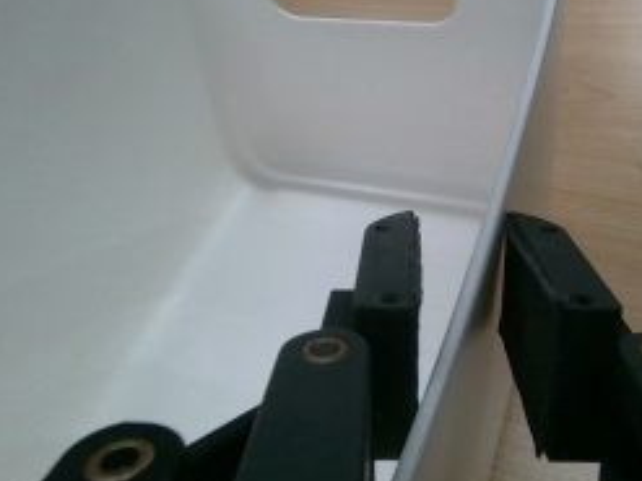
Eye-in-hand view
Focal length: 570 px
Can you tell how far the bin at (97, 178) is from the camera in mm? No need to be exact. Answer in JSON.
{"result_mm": 245}
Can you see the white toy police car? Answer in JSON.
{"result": false}
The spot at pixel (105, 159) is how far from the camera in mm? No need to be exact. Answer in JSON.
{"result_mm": 247}
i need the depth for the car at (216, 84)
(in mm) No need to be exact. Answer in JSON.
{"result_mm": null}
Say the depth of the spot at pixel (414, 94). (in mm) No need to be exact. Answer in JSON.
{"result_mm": 248}
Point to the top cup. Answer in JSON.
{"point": null}
